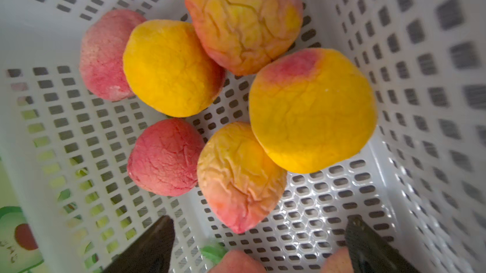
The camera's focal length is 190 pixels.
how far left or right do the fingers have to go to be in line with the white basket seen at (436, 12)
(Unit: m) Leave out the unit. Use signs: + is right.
+0.044

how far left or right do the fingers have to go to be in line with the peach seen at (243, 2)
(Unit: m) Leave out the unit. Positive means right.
-0.011

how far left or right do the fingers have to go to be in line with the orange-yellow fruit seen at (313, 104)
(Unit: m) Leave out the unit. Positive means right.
+0.021

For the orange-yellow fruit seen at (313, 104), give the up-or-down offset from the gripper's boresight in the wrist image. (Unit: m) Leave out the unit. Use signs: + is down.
-0.053

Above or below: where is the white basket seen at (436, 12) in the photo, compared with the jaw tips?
above

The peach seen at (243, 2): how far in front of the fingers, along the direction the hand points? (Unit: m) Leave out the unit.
0.039

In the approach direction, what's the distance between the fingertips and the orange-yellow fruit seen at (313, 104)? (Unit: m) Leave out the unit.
0.017

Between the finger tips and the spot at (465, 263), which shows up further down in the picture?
the spot at (465, 263)

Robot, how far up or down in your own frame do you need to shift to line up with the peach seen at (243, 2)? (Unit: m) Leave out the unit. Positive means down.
-0.091

